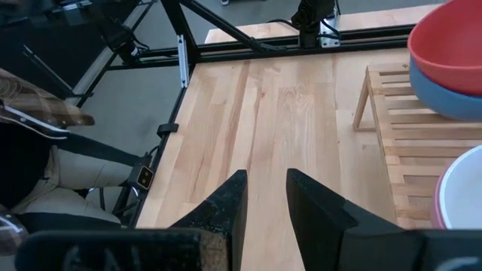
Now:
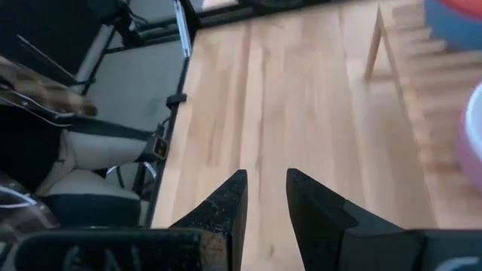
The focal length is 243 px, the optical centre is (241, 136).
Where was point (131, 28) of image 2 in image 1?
[133, 54]
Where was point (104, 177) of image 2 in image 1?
[84, 198]
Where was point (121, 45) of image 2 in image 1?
[124, 63]
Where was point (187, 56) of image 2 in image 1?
[184, 86]
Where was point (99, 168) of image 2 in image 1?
[81, 189]
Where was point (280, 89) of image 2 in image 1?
[271, 130]
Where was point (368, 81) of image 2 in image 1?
[356, 131]
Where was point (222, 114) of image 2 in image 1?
[211, 148]
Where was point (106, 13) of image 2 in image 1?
[111, 38]
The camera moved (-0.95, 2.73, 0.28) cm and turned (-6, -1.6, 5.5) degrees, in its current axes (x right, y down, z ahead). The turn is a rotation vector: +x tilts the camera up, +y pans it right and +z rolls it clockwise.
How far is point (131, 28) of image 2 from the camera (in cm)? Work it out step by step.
In image 1: (133, 54)
Lens distortion: small
Corrected for the turn = (133, 54) rotated by (6, 1.6, -5.5) degrees = (128, 37)
Parallax in y = 37 - 28 = 9 px, too small to triangulate
Depth by eye: about 80.6 cm
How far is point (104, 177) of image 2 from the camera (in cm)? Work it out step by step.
In image 1: (84, 198)
Lens distortion: small
Corrected for the turn = (84, 198) rotated by (6, 1.6, -5.5) degrees = (102, 184)
Parallax in y = 184 - 177 = 7 px, too small to triangulate
Depth by eye: about 96.1 cm
